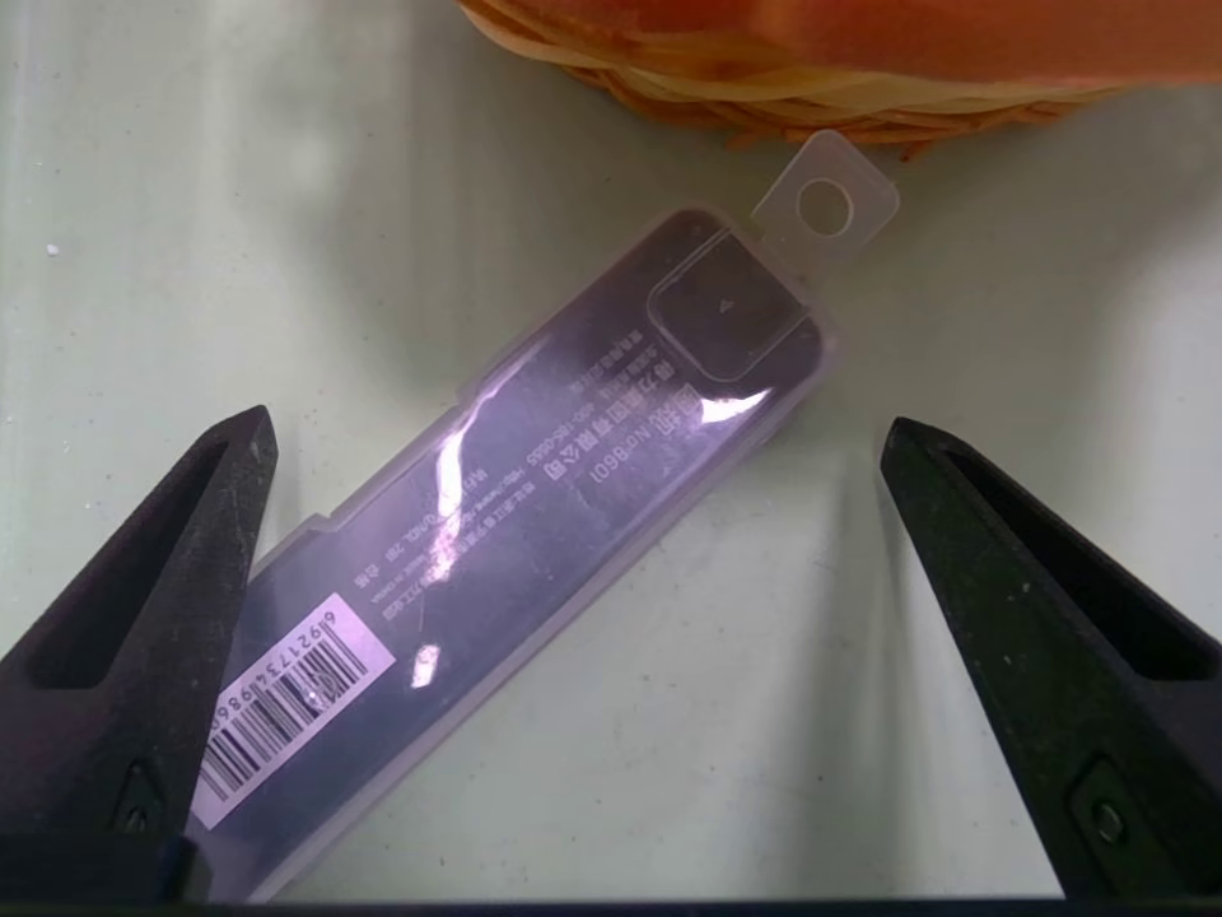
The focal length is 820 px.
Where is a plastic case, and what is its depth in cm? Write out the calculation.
Position in the image: (415, 590)
Edges: (439, 422), (597, 592)
Apparent size = √((597 - 439)² + (592 - 422)²) = 232 px
Real size ≈ 3.4 cm
Depth = focal length · real size / apparent size = 820 · 3.4 / 232 = 12.0 cm
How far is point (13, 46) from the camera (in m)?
0.149
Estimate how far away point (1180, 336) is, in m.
0.137
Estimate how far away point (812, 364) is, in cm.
12.4
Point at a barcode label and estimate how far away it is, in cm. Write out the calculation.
Position in the image: (302, 683)
Edges: (241, 676), (303, 744)
Apparent size = √((303 - 241)² + (744 - 676)²) = 92 px
Real size ≈ 1.3 cm
Depth = focal length · real size / apparent size = 820 · 1.3 / 92 = 11.6 cm
